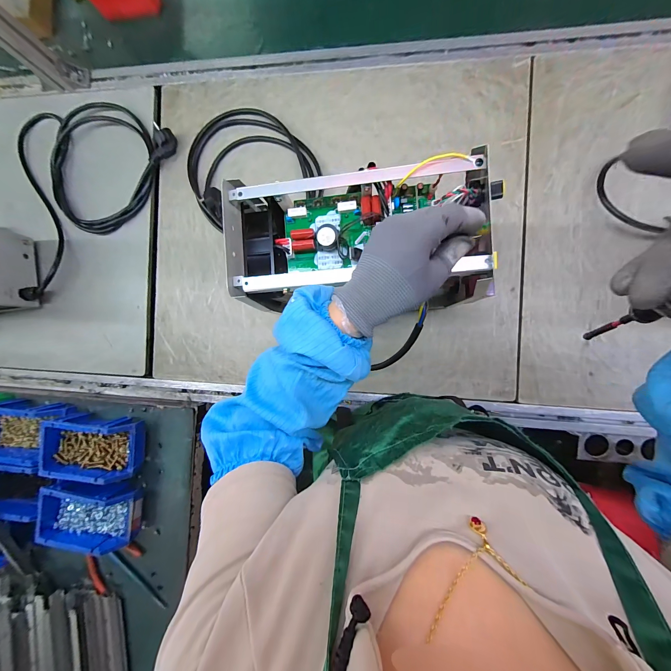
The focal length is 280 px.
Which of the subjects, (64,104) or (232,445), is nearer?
(232,445)

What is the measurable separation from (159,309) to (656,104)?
961 mm

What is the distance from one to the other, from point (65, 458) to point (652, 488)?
2.755 ft

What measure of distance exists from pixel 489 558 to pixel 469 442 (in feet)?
0.326

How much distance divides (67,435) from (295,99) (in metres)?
0.775

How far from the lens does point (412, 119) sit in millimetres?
511

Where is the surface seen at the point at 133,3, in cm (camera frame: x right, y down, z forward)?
(-39.7, -65.4, 55.7)

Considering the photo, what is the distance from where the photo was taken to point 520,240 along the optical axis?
1.625ft

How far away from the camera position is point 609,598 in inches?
6.08

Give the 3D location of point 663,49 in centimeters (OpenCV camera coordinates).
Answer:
(53.7, -46.8, 46.2)

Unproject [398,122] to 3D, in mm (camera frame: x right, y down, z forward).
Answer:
(115, -389, 515)

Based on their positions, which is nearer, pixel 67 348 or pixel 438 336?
pixel 438 336

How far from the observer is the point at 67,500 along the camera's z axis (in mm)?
540

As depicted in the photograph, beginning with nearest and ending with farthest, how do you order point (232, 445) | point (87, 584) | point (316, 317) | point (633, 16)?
point (316, 317) → point (232, 445) → point (633, 16) → point (87, 584)

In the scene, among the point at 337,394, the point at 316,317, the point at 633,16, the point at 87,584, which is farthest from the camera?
the point at 87,584

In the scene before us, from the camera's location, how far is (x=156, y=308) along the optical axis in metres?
0.581

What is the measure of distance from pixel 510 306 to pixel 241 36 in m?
0.728

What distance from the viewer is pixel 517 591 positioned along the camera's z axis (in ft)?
0.508

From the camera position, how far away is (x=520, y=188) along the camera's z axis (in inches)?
19.43

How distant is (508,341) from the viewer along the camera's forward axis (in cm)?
49.7

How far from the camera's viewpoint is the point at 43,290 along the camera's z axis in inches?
23.35

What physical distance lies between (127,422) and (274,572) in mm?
512

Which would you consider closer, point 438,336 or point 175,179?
point 438,336
